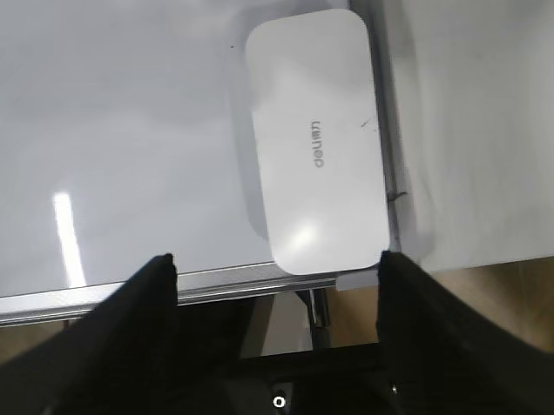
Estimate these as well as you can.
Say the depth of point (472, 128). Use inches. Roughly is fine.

9 in.

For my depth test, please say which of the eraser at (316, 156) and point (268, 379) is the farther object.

Point (268, 379).

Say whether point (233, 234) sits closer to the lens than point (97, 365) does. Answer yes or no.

No.

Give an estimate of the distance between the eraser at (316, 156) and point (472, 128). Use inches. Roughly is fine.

4 in.

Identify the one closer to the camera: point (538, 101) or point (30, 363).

Point (30, 363).

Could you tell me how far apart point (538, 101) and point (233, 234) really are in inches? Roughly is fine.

7 in.

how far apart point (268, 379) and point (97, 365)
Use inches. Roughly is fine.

9 in.

